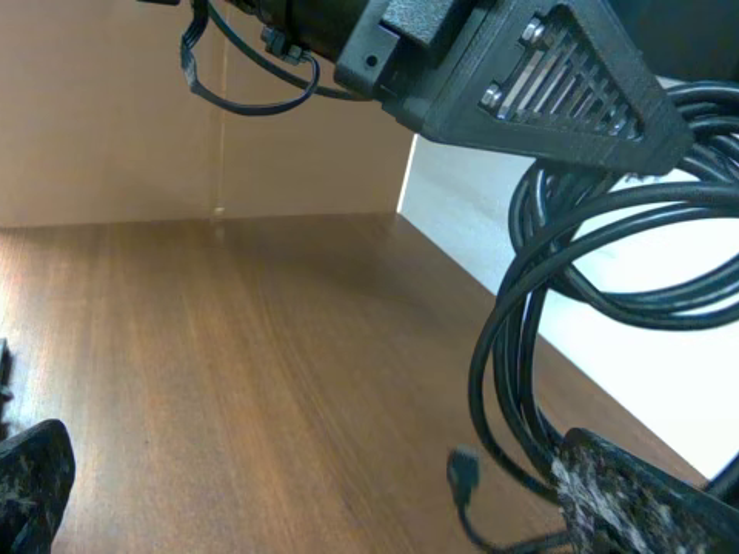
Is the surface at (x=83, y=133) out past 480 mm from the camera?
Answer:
yes
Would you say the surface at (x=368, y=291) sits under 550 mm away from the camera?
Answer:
no
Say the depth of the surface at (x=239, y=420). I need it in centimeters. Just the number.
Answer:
55.1
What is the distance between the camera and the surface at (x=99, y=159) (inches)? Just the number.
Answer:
32.4
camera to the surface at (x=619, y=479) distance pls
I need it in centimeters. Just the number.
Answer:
8.1
